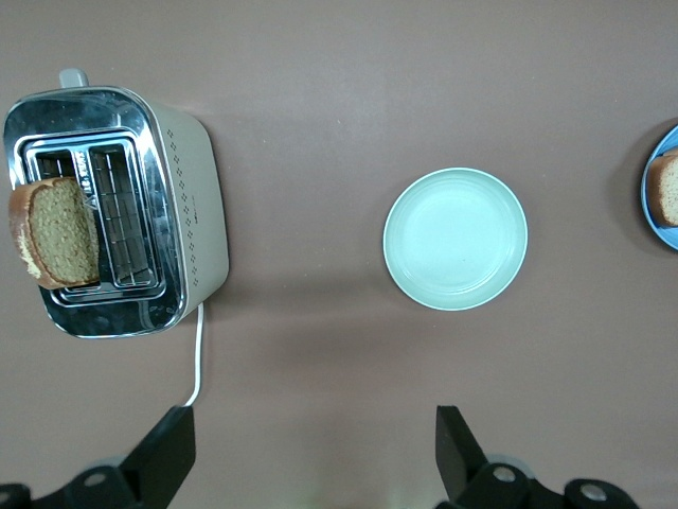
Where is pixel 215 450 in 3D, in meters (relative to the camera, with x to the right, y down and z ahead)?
(-0.204, 0.306, 0.654)

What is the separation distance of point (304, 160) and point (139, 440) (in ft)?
1.68

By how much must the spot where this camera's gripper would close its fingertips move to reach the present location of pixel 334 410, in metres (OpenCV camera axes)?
(-0.003, 0.174, 0.474)

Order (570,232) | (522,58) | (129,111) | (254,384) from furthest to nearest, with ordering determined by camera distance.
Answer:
1. (254,384)
2. (570,232)
3. (522,58)
4. (129,111)

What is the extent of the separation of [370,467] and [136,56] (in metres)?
0.69

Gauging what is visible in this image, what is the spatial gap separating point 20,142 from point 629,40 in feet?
2.37

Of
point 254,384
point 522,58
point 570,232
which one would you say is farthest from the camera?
point 254,384

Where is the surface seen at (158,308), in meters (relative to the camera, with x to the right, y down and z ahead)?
(-0.190, 0.050, 0.422)

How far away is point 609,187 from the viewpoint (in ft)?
1.87

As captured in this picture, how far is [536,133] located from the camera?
0.56 metres

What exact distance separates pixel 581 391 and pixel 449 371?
8.17 inches

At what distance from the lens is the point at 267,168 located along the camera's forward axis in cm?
57.2

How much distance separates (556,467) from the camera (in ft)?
2.14

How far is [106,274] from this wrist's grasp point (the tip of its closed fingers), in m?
0.35

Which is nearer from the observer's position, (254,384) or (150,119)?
(150,119)

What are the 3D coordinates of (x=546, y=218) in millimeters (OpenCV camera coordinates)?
(289, -57, 580)

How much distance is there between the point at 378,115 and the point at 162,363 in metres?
0.49

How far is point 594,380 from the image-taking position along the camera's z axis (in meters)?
0.62

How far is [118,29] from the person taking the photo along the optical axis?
0.54 m

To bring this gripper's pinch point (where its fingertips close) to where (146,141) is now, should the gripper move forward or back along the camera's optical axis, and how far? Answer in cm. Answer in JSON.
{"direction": "forward", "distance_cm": 22.6}

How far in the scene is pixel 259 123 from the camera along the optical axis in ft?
1.84

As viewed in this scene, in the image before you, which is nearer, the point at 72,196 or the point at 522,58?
the point at 72,196

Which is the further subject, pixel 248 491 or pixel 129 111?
pixel 248 491

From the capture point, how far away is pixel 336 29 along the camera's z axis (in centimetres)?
53.7

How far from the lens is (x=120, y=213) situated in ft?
1.42

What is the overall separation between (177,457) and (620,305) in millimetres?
660

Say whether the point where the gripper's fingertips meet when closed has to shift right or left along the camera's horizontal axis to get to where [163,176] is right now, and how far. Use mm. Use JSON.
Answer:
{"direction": "left", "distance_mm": 164}
